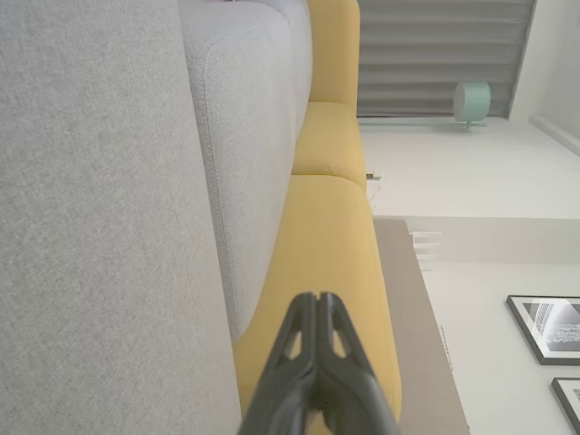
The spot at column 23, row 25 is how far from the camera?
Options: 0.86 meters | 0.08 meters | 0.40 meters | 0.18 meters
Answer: 0.18 meters
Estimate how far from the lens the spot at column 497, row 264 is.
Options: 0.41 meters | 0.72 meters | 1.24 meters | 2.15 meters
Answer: 2.15 meters
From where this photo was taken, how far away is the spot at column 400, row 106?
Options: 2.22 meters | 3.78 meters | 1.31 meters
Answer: 3.78 meters
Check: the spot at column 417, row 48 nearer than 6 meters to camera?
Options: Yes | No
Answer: Yes
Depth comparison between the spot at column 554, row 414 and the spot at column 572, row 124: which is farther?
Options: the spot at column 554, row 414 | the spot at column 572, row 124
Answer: the spot at column 572, row 124
